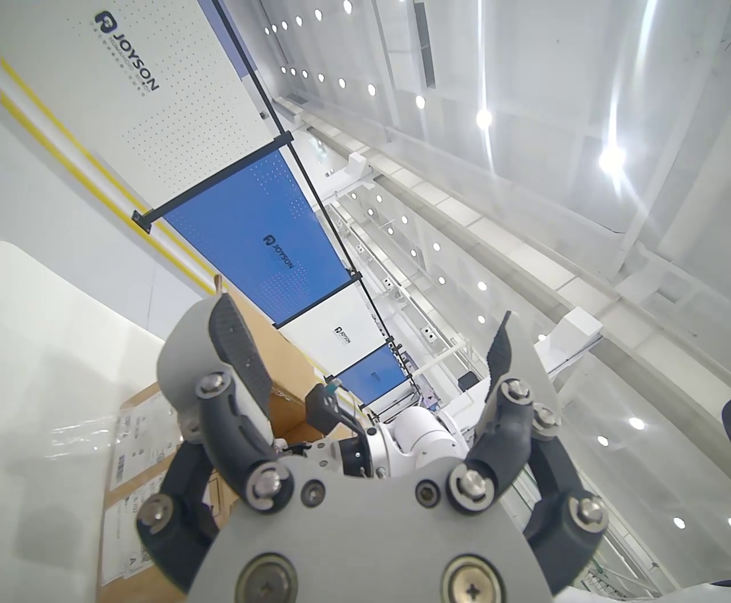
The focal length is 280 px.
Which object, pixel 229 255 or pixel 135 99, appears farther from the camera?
pixel 229 255

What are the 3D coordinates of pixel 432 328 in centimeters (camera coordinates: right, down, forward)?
(194.9, 88.0, 898.6)

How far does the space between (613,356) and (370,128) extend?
9797 millimetres

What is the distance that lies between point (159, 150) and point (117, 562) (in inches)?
83.27

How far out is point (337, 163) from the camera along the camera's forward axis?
9465mm

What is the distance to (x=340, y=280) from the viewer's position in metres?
2.83

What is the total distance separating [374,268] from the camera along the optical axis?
940.7 cm

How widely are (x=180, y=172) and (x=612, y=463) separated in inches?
366.08

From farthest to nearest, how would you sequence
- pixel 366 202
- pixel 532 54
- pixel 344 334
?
pixel 366 202 > pixel 532 54 > pixel 344 334

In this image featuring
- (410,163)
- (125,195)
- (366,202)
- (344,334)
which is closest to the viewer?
(125,195)

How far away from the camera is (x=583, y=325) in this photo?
19.158 ft

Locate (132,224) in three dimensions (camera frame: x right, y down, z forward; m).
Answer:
(-1.526, -0.493, 1.649)

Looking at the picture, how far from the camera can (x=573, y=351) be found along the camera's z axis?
6.11 metres

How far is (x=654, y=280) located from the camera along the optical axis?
17.875 feet

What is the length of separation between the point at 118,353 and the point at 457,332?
29.559ft

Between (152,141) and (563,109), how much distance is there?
6.46 m

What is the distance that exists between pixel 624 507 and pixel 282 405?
882.5 centimetres

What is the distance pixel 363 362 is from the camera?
391.8 centimetres

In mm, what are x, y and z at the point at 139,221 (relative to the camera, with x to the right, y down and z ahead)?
(-1531, -523, 1703)

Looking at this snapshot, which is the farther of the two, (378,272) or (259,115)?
(378,272)

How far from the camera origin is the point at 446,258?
29.086 ft

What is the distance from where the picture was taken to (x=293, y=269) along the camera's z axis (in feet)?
8.25
